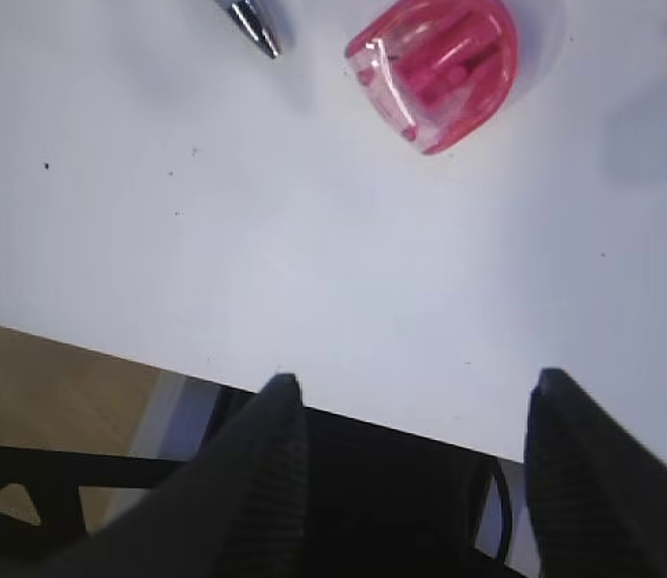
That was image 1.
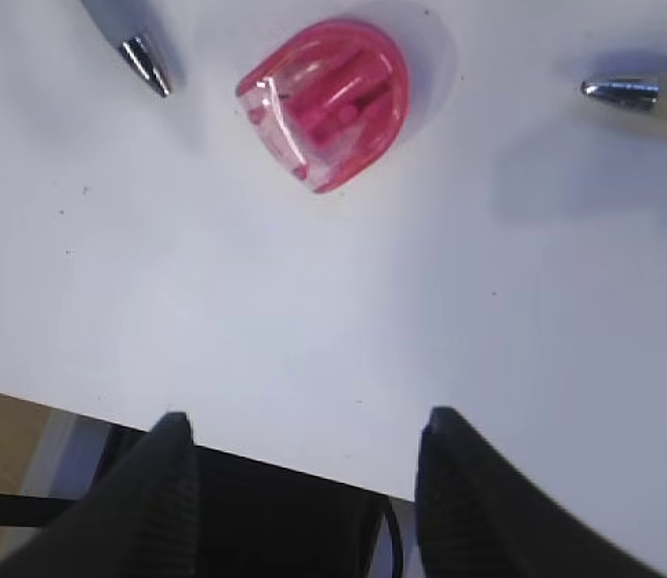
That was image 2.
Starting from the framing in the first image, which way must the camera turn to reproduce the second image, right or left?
right
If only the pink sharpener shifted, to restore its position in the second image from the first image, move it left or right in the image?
left
